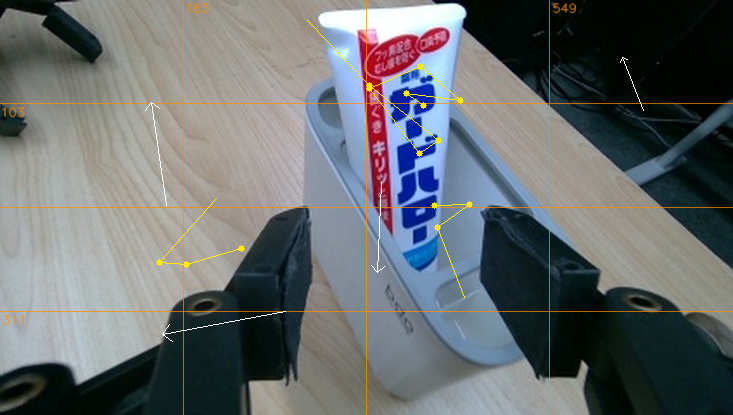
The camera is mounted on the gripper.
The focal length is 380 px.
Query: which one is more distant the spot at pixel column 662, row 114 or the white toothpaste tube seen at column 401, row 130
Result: The spot at pixel column 662, row 114 sits farther back.
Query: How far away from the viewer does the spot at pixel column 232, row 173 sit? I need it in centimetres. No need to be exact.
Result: Looks like 29 cm.
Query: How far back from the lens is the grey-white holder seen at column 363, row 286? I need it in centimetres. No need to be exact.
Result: Maybe 18 cm.
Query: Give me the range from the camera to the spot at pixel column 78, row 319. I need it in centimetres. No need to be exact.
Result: Maybe 21 cm.
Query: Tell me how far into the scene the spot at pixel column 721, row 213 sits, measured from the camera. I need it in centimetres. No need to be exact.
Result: Close to 142 cm.
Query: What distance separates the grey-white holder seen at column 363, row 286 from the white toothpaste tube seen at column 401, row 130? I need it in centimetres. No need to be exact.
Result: They're about 8 cm apart.
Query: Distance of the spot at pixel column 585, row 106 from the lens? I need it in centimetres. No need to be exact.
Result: The depth is 164 cm.
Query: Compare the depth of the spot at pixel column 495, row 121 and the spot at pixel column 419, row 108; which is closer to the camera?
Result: The spot at pixel column 419, row 108, I think.
